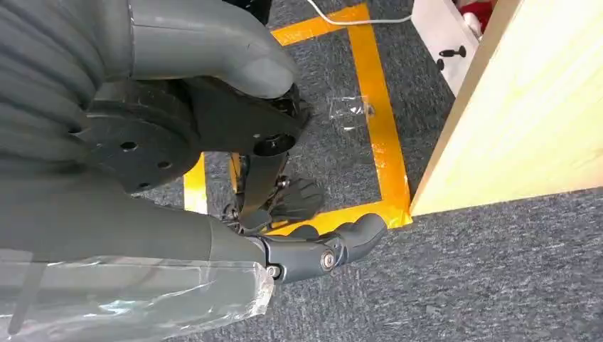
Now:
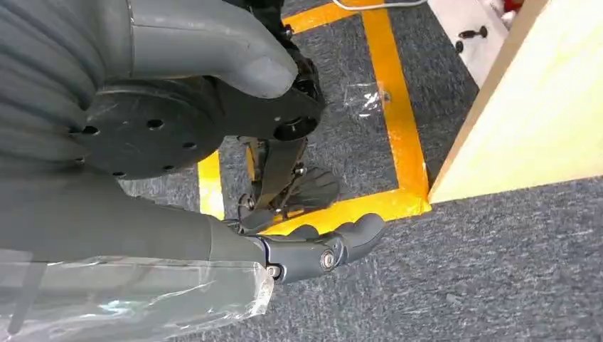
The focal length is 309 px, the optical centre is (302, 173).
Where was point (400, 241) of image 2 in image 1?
[382, 253]
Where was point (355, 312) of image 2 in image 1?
[338, 323]
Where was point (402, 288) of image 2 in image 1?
[383, 300]
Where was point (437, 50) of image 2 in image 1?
[420, 66]
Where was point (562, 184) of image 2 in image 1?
[537, 199]
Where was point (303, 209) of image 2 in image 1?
[288, 220]
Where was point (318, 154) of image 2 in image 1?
[303, 166]
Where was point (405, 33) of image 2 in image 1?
[390, 49]
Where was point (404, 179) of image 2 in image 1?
[386, 191]
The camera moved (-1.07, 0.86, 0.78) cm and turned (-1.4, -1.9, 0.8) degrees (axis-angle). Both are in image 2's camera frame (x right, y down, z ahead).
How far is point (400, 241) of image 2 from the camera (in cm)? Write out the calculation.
Same point in image 1: (382, 253)
Lens distortion: small
Without the rotation = (382, 253) rotated by (1.4, 1.9, -0.8) degrees = (394, 244)
Parallax in x = 394 − 400 = -6 px, too small to triangulate
Estimated depth ≈ 62.1 cm
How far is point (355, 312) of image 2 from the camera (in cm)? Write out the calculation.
Same point in image 1: (338, 323)
Lens distortion: small
Without the rotation = (338, 323) rotated by (1.4, 1.9, -0.8) degrees = (350, 314)
Parallax in x = 350 − 355 = -5 px, too small to triangulate
Estimated depth ≈ 60.7 cm
